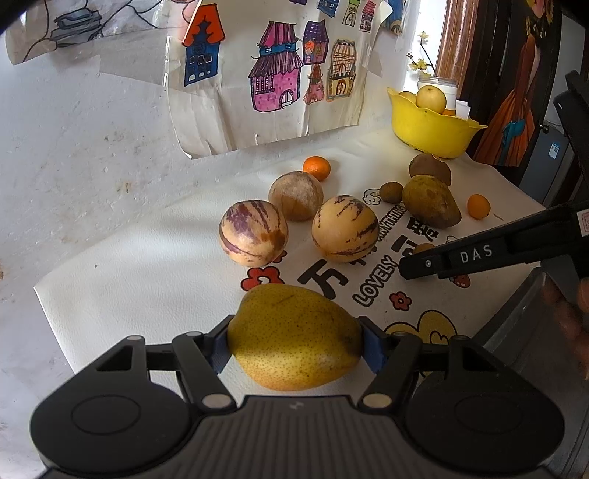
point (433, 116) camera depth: 38.9 cm
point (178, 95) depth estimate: 19.6 cm
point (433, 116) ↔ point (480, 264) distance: 38.1 cm
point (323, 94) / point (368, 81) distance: 16.3 cm
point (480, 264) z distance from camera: 13.1 cm
